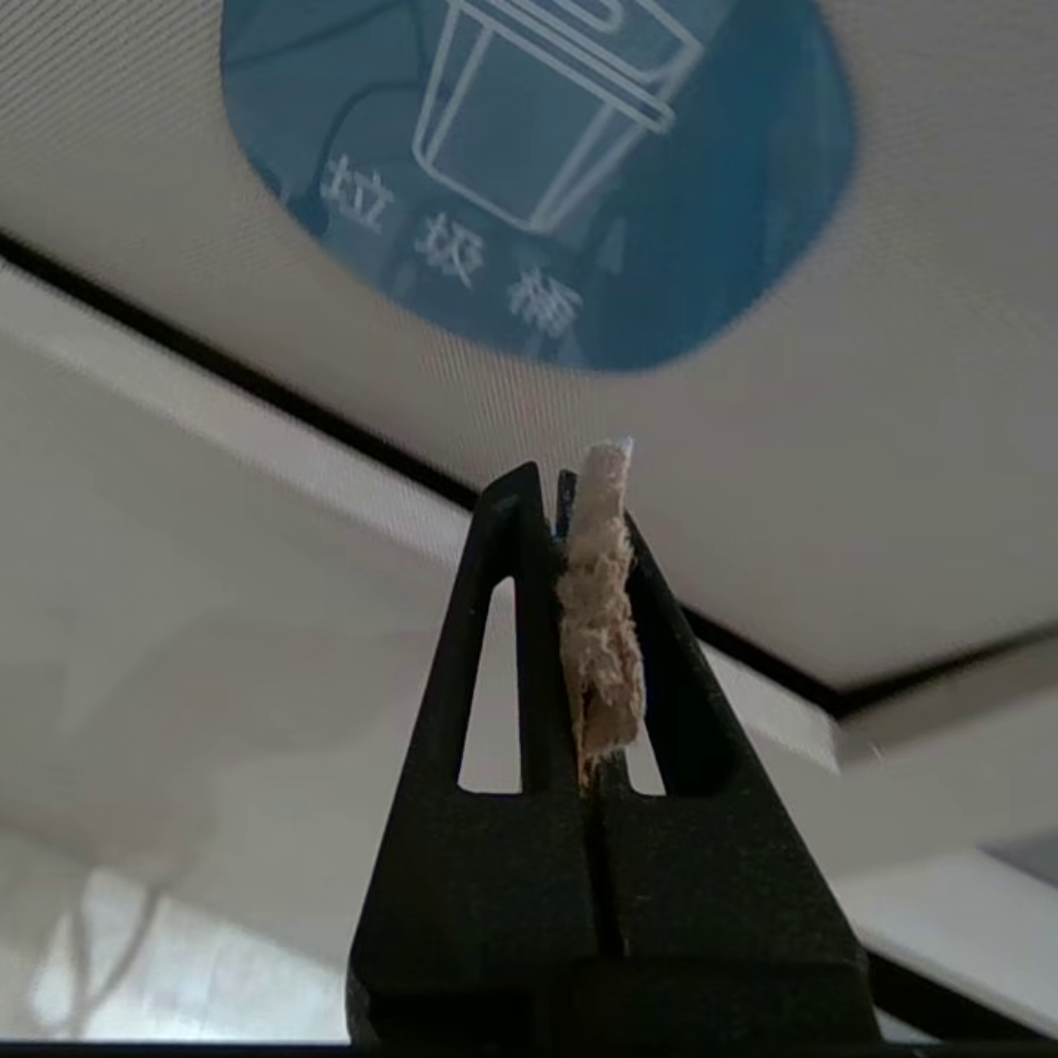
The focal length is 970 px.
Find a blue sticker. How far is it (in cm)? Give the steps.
Location: (560, 164)
Edge pixels: (268, 185), (842, 185)
Apparent size = 842 - 268 = 574 px
Real size ≈ 10.2 cm
Distance = focal length * real size / apparent size = 970 * 10.2 / 574 = 17.2 cm
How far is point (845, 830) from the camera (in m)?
0.302
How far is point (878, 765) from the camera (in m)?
0.261
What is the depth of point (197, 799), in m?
0.483
